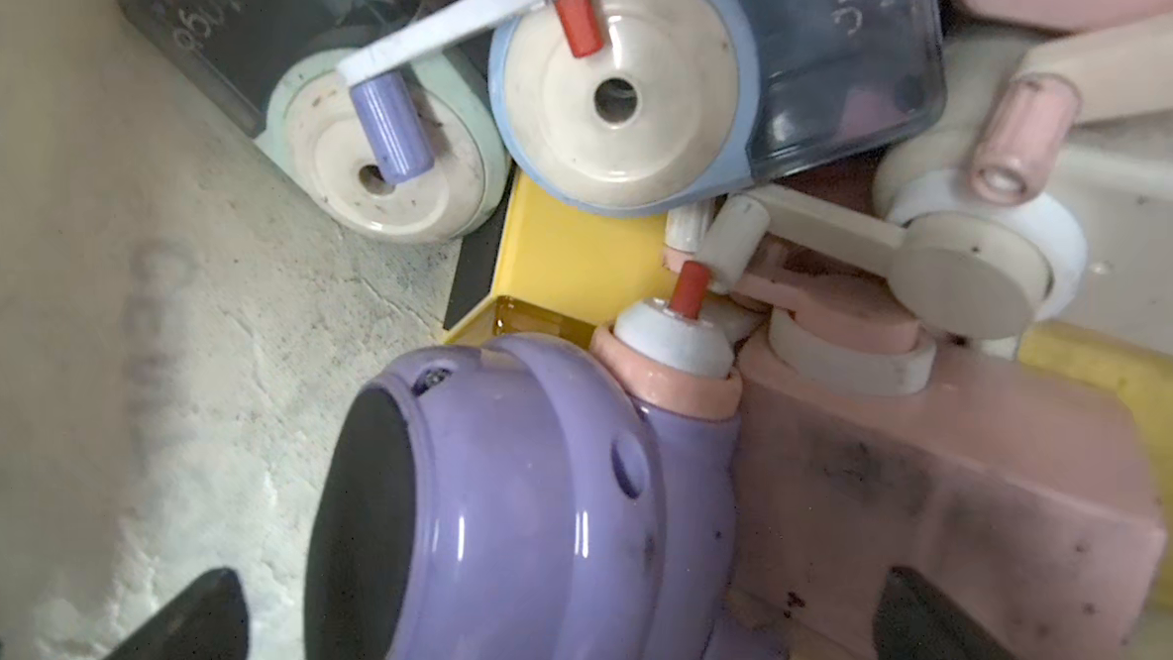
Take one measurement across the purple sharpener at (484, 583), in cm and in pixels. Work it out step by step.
Physical size ≈ 8.3 cm
Endpoints: (305, 620), (734, 533)
Apparent size = √((734 − 305)² + (620 − 533)²) = 438 px
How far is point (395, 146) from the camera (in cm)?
14.1
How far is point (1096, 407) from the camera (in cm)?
14.9
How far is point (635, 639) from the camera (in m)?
0.111
